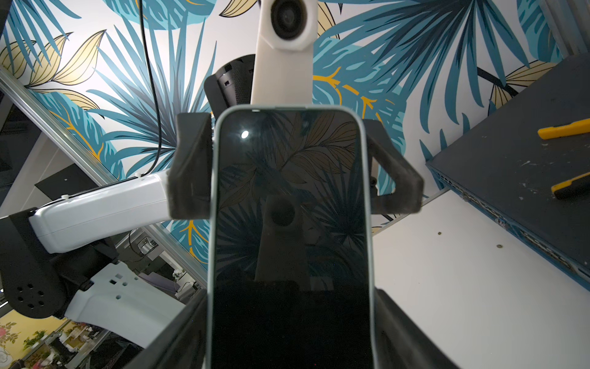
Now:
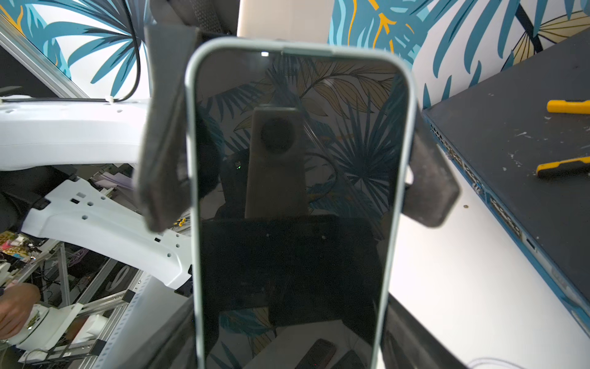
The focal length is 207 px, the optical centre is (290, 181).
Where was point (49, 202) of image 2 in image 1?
[92, 283]
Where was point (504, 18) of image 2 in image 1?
[469, 79]
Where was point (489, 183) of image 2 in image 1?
[510, 215]
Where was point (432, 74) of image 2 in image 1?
[423, 131]
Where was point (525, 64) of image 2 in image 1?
[508, 105]
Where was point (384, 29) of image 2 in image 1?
[368, 106]
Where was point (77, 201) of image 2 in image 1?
[115, 282]
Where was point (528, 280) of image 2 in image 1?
out of view
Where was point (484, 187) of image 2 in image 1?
[507, 221]
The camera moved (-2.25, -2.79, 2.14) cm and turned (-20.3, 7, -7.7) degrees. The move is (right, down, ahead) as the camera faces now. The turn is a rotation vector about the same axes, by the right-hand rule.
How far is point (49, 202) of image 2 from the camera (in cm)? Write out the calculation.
In image 1: (92, 283)
Lens distortion: small, but non-square pixels can throw off triangulation
Depth by eye ≈ 23.6 cm
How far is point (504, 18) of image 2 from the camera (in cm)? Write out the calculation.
In image 1: (469, 79)
Lens distortion: small, but non-square pixels can throw off triangulation
Depth by eye ≈ 36.9 cm
